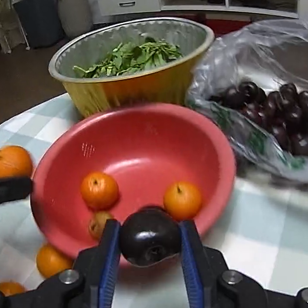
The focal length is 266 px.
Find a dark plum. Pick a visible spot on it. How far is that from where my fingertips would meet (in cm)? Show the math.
Where the fingertips would meet: pixel (151, 233), depth ≈ 12.9 cm
Dark plum: pixel (149, 237), depth ≈ 11.3 cm
Forward = object depth - fingertip depth = 11.3 - 12.9 = -1.6 cm
Right of the fingertips ≈ -0.1 cm
Down from the fingertips ≈ -0.2 cm
Total distance = sqrt(forward^2 + right^2 + down^2) = sqrt((-1.6)^2 + (-0.1)^2 + (-0.2)^2) = 1.6 cm
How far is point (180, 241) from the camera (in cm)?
11.6
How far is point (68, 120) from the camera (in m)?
0.423
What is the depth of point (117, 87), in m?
0.299
